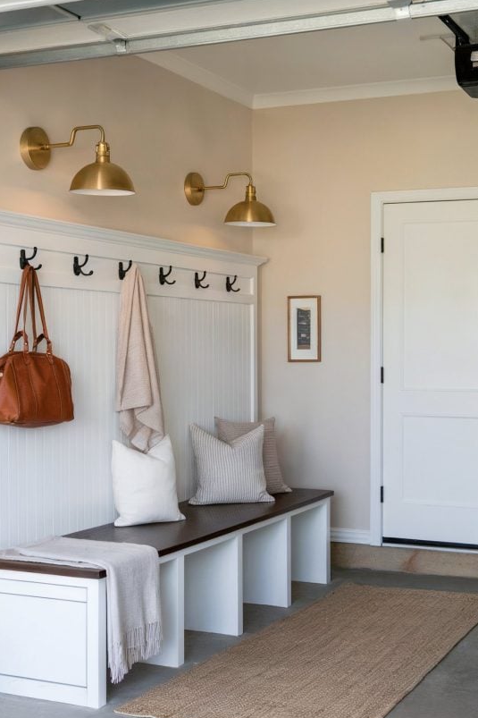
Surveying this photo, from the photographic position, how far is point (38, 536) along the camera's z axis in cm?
424

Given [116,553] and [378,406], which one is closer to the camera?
[116,553]

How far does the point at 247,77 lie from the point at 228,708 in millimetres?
3656

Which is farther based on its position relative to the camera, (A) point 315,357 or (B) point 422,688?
(A) point 315,357

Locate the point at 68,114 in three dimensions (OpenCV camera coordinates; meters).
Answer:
(-0.76, -1.09, 4.56)

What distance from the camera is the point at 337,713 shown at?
364 centimetres

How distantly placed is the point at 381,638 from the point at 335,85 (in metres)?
3.27

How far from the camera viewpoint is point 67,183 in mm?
4552

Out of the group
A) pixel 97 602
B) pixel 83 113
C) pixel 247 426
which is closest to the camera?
pixel 97 602

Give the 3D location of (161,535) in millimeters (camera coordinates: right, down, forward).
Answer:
(-334, 757, 4339)

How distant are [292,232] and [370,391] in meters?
1.10

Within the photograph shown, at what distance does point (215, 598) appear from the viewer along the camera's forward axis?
4.67 metres

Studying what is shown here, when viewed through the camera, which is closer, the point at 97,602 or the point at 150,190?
the point at 97,602

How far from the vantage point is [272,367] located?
6373 mm

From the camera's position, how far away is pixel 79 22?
11.2 ft

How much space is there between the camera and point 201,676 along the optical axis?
4.01 metres

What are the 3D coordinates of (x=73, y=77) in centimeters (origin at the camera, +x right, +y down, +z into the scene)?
(-74, -127, 460)

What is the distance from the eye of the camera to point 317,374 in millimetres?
6244

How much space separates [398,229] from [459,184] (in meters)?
0.43

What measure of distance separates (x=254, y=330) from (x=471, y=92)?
207cm

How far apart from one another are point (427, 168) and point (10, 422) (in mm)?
3165

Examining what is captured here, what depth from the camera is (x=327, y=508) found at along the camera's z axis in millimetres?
5664

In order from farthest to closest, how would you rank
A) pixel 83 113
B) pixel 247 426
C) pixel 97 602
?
pixel 247 426, pixel 83 113, pixel 97 602
